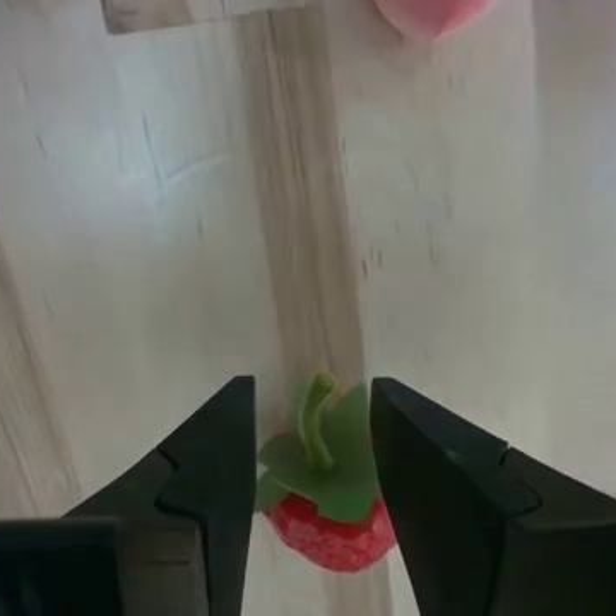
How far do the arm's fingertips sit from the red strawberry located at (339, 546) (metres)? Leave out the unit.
0.032
